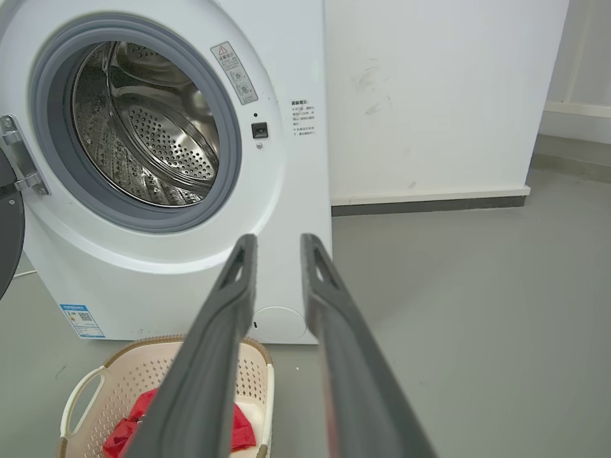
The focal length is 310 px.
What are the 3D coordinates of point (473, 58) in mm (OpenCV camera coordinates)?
(465, -475, 904)

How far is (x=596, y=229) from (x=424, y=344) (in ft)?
2.392

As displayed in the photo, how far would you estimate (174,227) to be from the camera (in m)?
0.541

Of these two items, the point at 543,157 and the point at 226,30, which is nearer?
the point at 226,30

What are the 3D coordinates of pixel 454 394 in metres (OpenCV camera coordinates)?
(0.272, 0.306, 0.605)

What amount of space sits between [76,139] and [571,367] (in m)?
1.023

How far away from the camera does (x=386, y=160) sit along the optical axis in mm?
1062

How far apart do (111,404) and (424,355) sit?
602 mm

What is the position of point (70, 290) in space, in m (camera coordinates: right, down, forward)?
(-0.498, 0.131, 0.616)

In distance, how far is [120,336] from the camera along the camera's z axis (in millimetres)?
686

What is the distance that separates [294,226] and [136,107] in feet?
1.987

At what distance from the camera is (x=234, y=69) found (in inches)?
16.06

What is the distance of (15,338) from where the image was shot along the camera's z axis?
2.488 ft

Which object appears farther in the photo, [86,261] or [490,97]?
[490,97]

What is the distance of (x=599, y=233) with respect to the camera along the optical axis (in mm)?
978

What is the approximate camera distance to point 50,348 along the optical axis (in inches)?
28.54

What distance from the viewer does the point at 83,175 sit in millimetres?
529

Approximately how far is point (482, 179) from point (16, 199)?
123.2 cm

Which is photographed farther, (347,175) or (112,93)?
(347,175)

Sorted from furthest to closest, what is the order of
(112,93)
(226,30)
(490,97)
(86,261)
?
(490,97), (112,93), (86,261), (226,30)

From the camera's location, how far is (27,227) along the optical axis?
1.754 ft

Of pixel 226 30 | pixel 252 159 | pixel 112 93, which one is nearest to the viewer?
pixel 226 30

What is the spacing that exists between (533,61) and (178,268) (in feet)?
3.540
